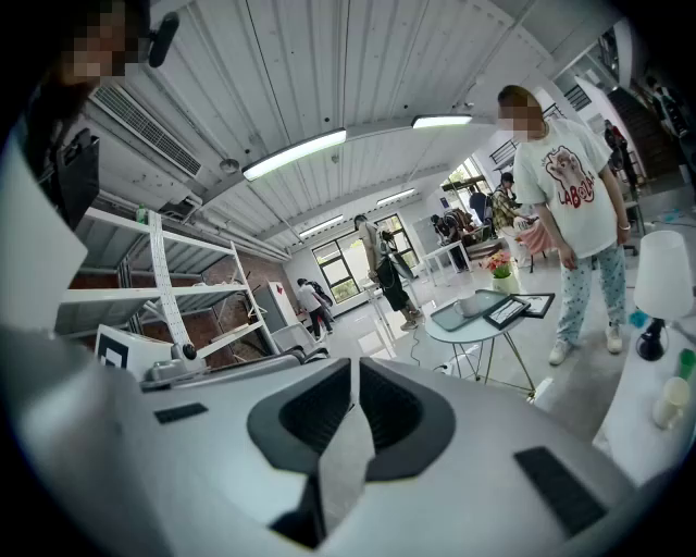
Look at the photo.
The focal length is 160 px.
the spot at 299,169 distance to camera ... 2.21 m.
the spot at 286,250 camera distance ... 4.51 m.
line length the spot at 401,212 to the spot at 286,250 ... 3.49 m.
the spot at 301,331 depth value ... 1.72 m.
